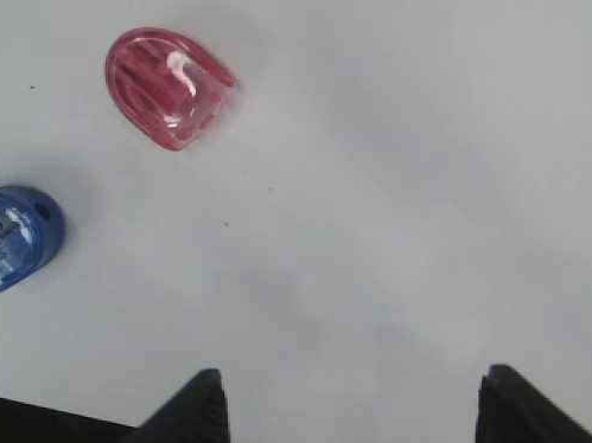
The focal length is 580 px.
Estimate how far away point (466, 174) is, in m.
0.238
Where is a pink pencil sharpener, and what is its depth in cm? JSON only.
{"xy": [167, 83], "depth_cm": 21.3}
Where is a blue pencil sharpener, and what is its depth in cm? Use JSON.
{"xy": [17, 219], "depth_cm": 22.5}
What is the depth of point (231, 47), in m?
0.223
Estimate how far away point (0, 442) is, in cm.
27.7
